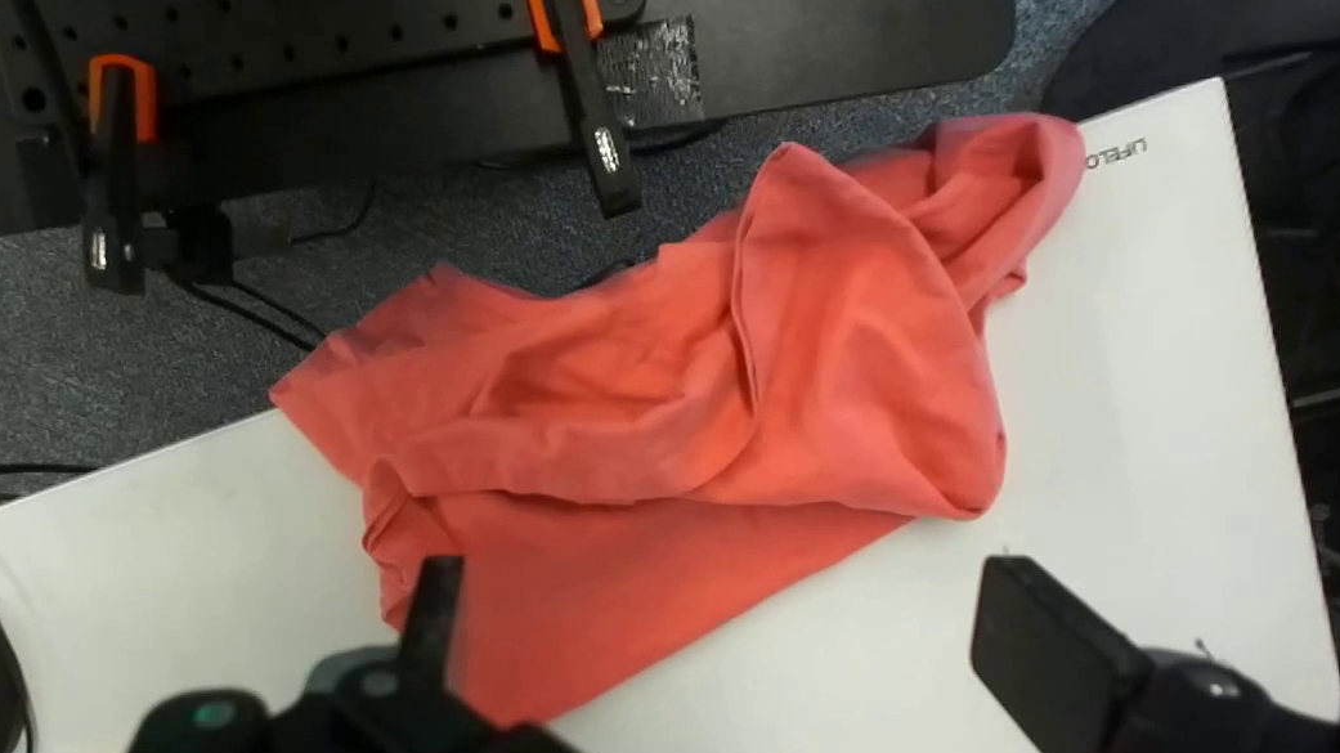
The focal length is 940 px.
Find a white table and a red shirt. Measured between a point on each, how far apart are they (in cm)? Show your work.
White table: pixel (1135, 386), depth ≈ 49.0 cm
Red shirt: pixel (608, 413), depth ≈ 46.3 cm
Gap across the image ≈ 27.6 cm
Depth gap = 49.0 - 46.3 = 2.7 cm
Distance = √(gap across the image² + depth gap²) = √(27.6² + 2.7²) = 27.7 cm
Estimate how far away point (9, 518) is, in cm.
59.9
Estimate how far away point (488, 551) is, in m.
0.547
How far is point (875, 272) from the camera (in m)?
0.442
